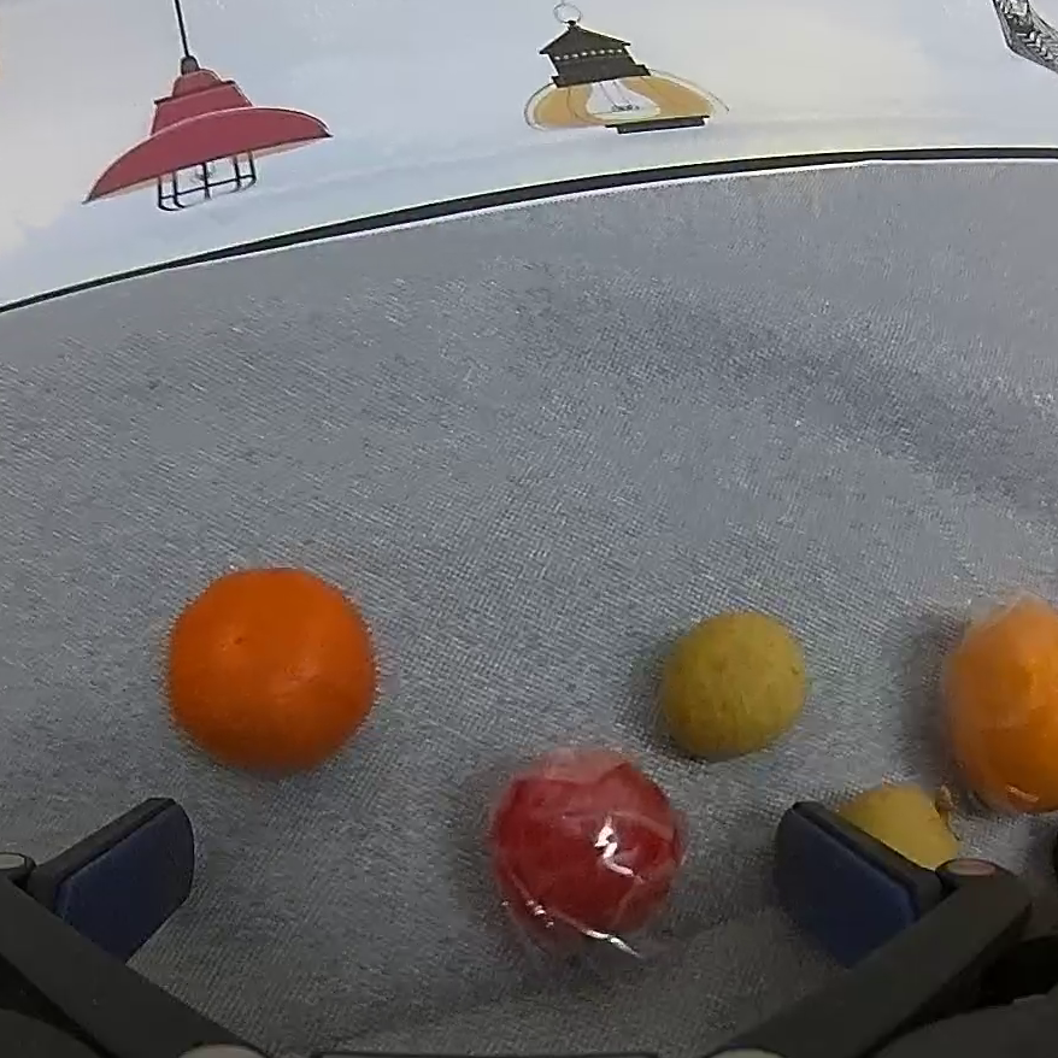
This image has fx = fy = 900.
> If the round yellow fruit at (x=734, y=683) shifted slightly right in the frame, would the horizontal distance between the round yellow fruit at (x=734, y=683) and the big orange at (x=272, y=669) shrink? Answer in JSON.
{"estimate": "no"}
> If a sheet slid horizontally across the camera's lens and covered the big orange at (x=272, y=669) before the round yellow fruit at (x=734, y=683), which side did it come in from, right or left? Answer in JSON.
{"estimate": "left"}
